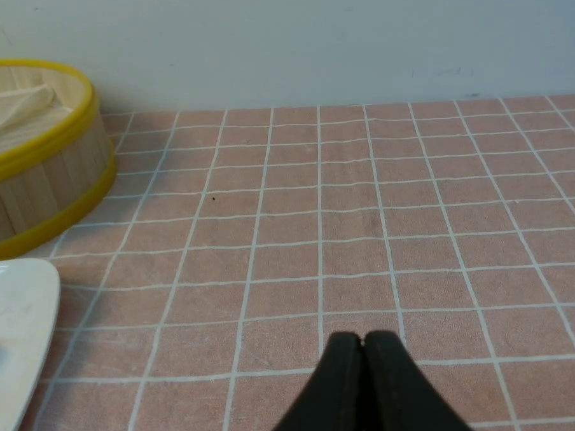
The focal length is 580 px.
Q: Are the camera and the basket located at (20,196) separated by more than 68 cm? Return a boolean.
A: False
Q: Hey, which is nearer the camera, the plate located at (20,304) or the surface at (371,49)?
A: It's the plate located at (20,304).
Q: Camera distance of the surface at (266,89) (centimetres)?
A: It's 60.7 cm away.
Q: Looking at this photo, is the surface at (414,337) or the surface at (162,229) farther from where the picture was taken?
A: The surface at (162,229) is deeper.
